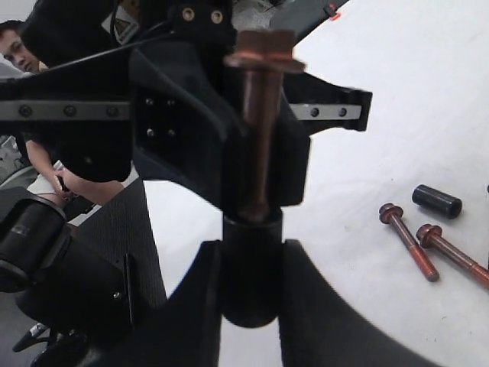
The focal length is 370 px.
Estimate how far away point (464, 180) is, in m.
0.318
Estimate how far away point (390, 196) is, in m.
0.349
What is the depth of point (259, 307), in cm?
10.8
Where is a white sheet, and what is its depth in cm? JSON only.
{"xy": [418, 53], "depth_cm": 47.3}
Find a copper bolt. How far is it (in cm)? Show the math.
Pixel: (391, 213)
Edges: (383, 205), (439, 275)
Apparent span = sqrt((439 - 383)^2 + (275 - 205)^2) = 90 px
Real span ≈ 7.2 cm
Depth = focal length * real span / apparent span = 370 * 7.2 / 90 = 29.6 cm
